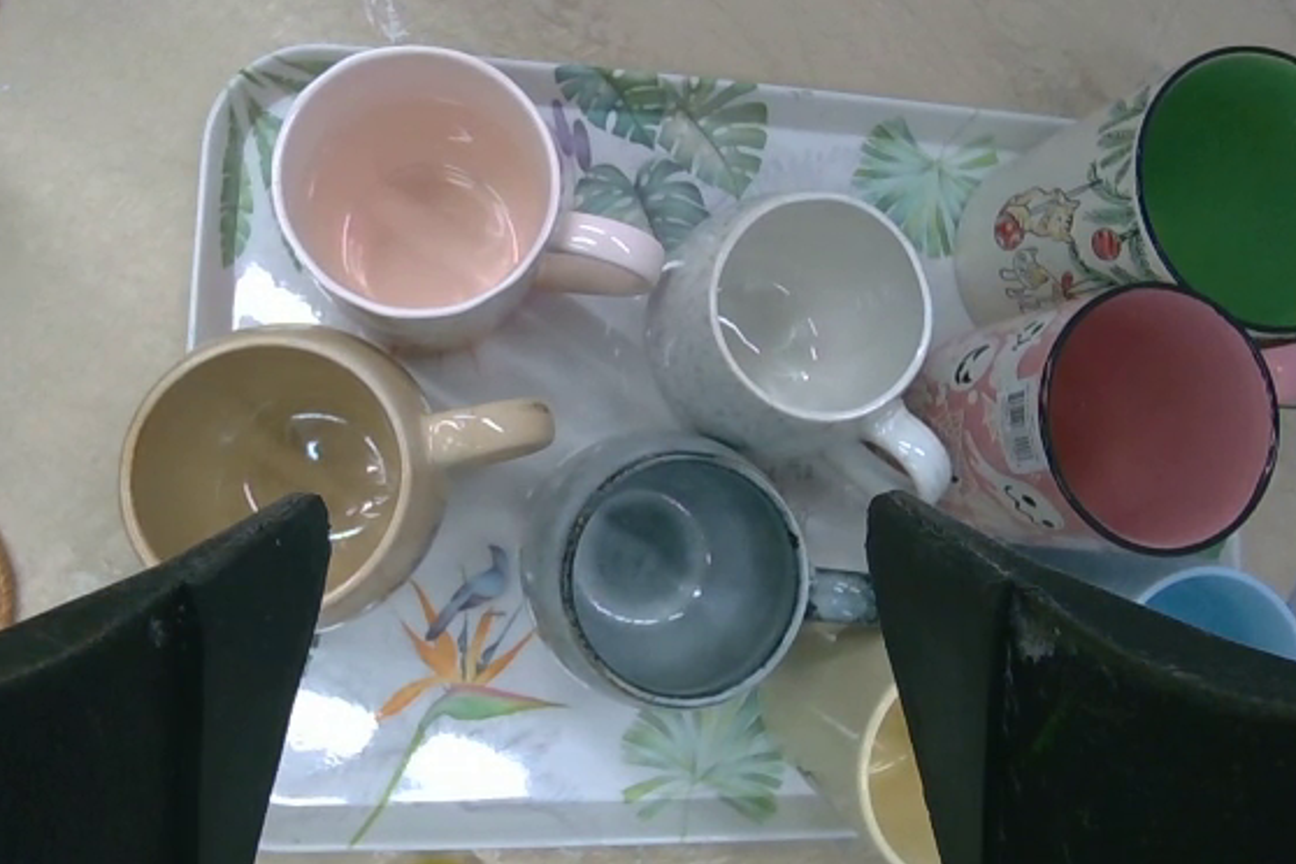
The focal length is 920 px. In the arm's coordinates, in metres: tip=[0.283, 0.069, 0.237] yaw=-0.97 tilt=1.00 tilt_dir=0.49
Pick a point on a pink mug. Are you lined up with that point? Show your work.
Pink mug: pixel (1111, 421)
Spot straight below the gripper: (514, 506)
Gap right in the image ≈ 0.228 m
Gap up in the image ≈ 0.030 m
Image right, in the arm's axes = (cos(yaw), sin(yaw)) = (cos(-0.97), sin(-0.97)) = (0.565, -0.825)
Image up, in the arm's axes = (-sin(yaw), cos(yaw)) = (0.825, 0.565)
Move = gap right × image right + gap up × image up = 0.228 × (0.565, -0.825) + 0.030 × (0.825, 0.565) = (0.154, -0.171) m
Goal = tip + move = (0.283, 0.069) + (0.154, -0.171) = (0.437, -0.102) m
Distance to move = √(0.154² + (-0.171)²) = 0.230 m
Lined up (within 0.02 m)? 0.230 ≥ 0.02, so no
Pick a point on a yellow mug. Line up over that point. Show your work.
Yellow mug: pixel (270, 412)
Spot straight below the gripper: (514, 506)
Gap right in the image ≈ -0.088 m
Gap up in the image ≈ 0.034 m
Image right, in the arm's axes = (cos(yaw), sin(yaw)) = (cos(-0.97), sin(-0.97)) = (0.565, -0.825)
Image up, in the arm's axes = (-sin(yaw), cos(yaw)) = (0.825, 0.565)
Move = gap right × image right + gap up × image up = -0.088 × (0.565, -0.825) + 0.034 × (0.825, 0.565) = (-0.022, 0.092) m
Goal = tip + move = (0.283, 0.069) + (-0.022, 0.092) = (0.261, 0.161) m
Distance to move = √((-0.022)² + 0.092²) = 0.095 m
Lined up already (within 0.02 m)? 0.095 ≥ 0.02, so no
